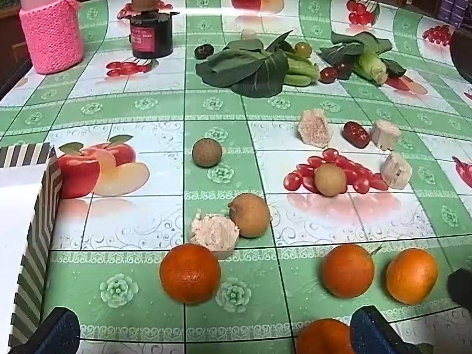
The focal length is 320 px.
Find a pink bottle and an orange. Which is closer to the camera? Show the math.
Pink bottle: at (47, 3), depth ≈ 29.6 cm
Orange: at (190, 270), depth ≈ 16.1 cm
Compare the depths: 16.1 < 29.6
Answer: orange
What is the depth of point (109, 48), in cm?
42.1
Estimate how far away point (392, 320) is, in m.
0.167
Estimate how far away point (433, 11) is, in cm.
103.1
